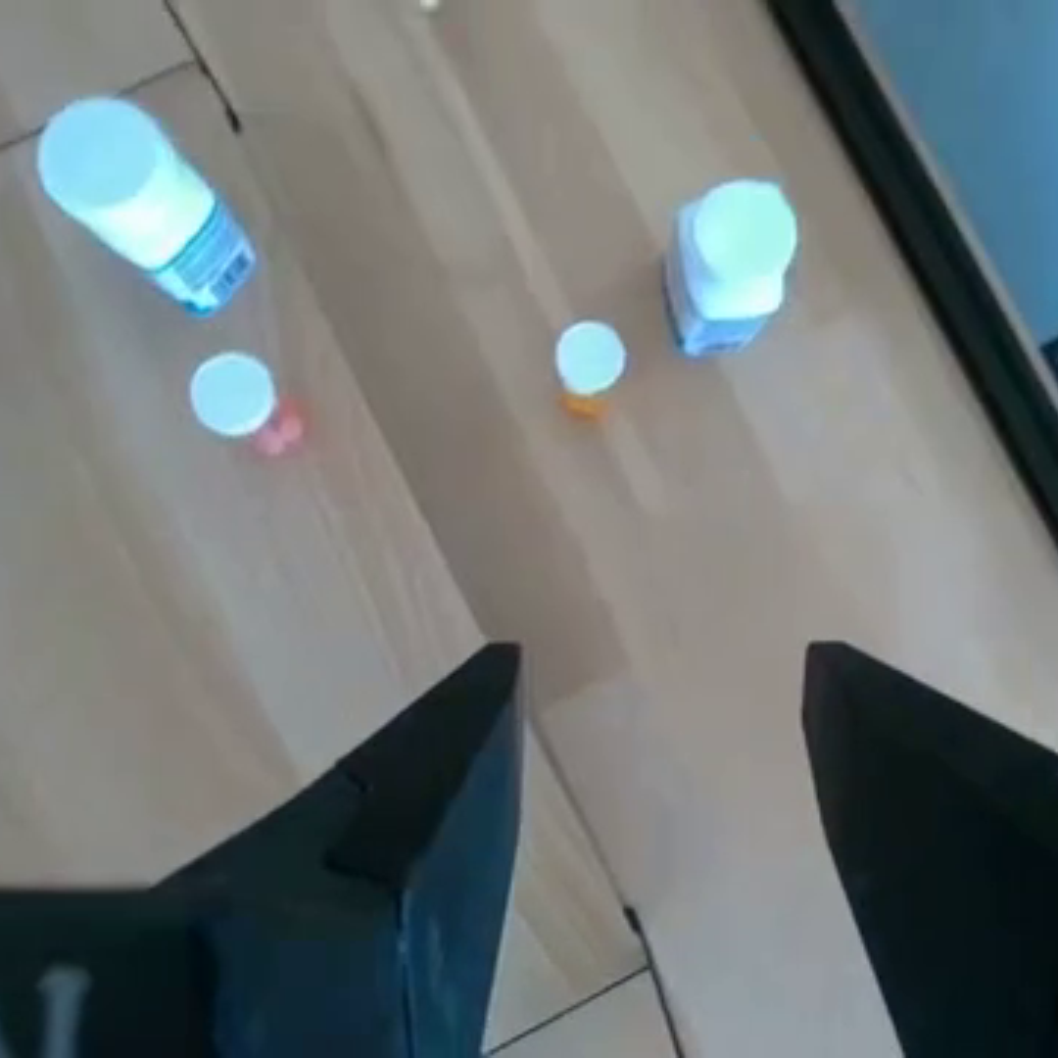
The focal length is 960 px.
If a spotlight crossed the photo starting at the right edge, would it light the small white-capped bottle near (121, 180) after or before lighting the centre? After.
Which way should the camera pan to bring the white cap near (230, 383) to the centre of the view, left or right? Left.
